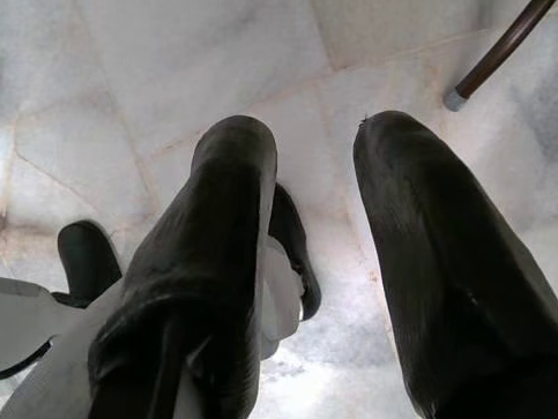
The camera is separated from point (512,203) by fifty-nine centimetres.
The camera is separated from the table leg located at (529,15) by forty-seven centimetres.
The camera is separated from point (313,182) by sixty-one centimetres.
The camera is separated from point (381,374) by sixty-four centimetres.
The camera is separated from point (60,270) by sixty-seven centimetres.
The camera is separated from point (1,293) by thirty-nine centimetres.
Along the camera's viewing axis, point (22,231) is sixty-six centimetres out.
